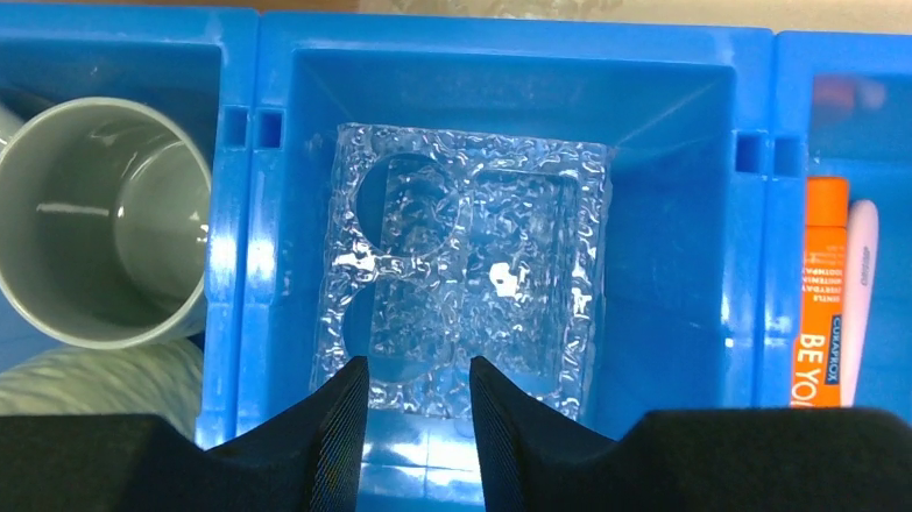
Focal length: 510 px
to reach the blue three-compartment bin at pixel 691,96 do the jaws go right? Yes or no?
yes
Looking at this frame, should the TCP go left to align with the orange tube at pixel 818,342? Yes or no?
no
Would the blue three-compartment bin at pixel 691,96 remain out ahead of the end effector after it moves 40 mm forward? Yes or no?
yes
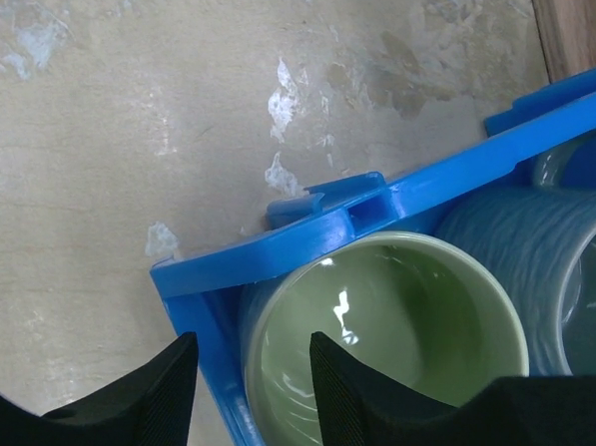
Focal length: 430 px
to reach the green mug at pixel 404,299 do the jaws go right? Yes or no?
yes
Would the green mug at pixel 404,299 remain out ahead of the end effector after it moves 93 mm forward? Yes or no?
no
